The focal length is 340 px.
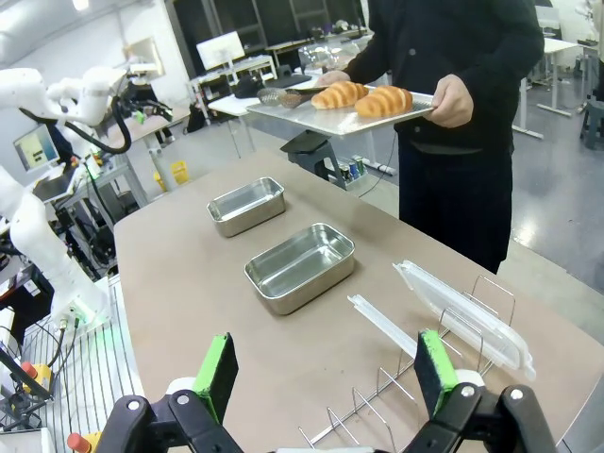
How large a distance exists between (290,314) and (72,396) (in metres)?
0.627

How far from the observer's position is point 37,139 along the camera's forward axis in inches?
87.92

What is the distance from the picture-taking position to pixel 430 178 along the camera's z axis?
2.705 feet

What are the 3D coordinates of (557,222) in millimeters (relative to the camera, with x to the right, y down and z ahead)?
(1535, -82, 1662)

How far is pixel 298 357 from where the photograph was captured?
19.66 inches

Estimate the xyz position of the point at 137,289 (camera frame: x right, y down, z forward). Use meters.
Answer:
(-0.384, 0.125, 0.733)

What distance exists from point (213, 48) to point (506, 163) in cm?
411.7

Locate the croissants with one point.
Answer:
[382, 101]

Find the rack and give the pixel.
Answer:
[377, 392]

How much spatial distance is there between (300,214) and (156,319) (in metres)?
0.403

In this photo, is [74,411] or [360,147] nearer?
[74,411]

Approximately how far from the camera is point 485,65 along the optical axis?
1.638 feet

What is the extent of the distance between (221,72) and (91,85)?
3.926m

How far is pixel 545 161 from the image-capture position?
2.158m

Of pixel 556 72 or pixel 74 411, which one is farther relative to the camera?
pixel 556 72

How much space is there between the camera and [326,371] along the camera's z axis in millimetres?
468

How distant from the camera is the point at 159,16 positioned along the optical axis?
4127 mm

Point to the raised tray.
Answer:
[311, 117]

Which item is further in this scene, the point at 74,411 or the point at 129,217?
the point at 129,217

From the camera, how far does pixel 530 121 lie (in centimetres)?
274.8
